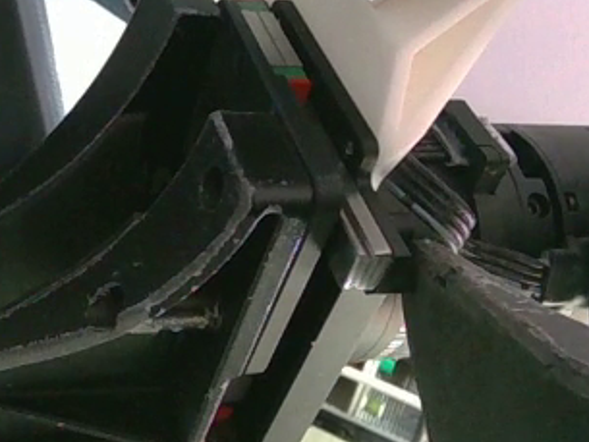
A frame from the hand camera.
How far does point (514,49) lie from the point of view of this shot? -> About 759 millimeters
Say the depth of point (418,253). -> About 140 millimeters
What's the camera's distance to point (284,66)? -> About 158 millimeters
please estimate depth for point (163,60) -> About 167 millimeters
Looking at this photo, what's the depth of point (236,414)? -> About 189 millimeters
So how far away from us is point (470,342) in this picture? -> About 117 millimeters
